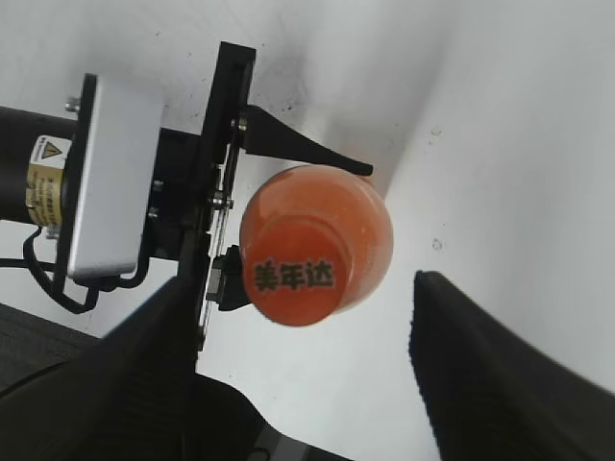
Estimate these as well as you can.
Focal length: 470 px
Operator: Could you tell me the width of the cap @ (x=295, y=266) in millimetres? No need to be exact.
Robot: 29 millimeters wide.
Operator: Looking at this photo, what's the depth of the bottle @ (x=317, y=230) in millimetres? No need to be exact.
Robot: About 130 millimeters from the camera.
